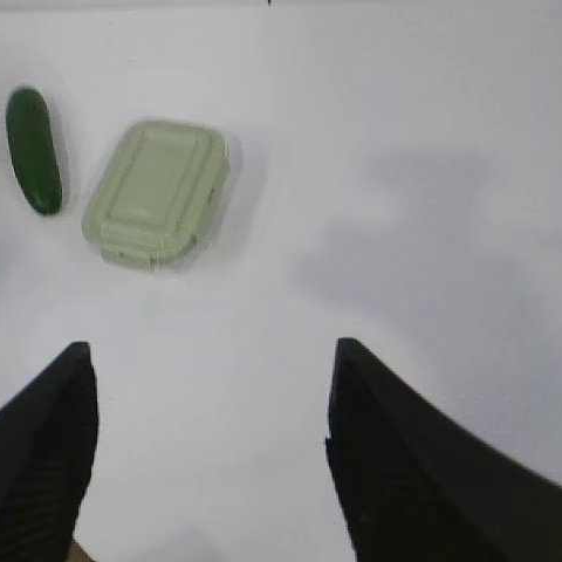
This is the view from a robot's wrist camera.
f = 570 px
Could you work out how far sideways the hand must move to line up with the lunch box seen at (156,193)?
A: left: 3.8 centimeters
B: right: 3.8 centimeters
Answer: A: left: 3.8 centimeters
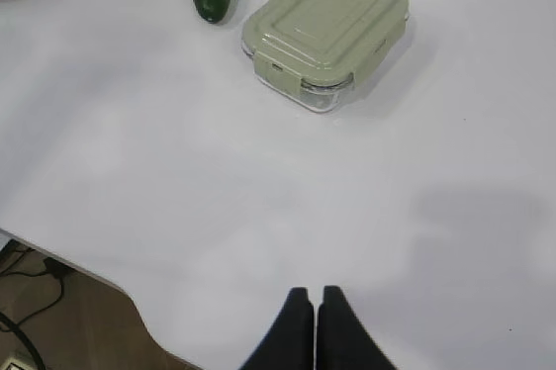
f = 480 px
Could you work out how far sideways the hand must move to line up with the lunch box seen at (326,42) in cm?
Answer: right: 1.6 centimeters
